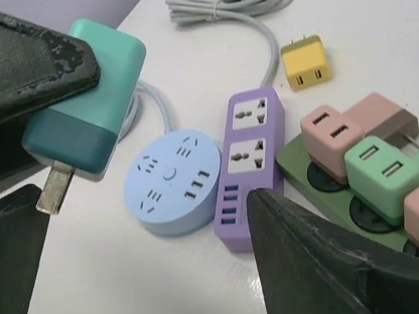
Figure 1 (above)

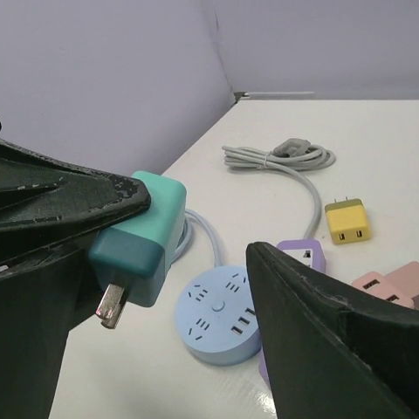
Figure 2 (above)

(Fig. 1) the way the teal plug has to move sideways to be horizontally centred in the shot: right.
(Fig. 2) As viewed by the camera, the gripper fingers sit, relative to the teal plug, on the right.
